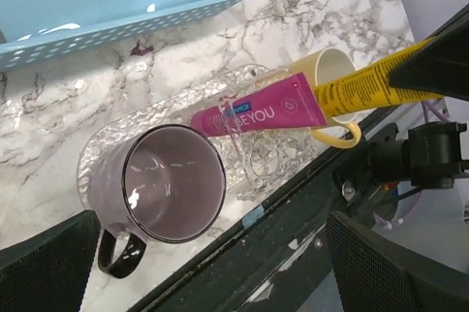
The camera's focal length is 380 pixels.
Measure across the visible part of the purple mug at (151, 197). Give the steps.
True span ≈ 8.2 cm
Edge pixels: (122, 143), (176, 242)
Span in the image = √((176 - 122)² + (242 - 143)²) = 113 px
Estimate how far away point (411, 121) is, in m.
0.707
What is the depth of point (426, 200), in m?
0.706
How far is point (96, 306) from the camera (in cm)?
32.7
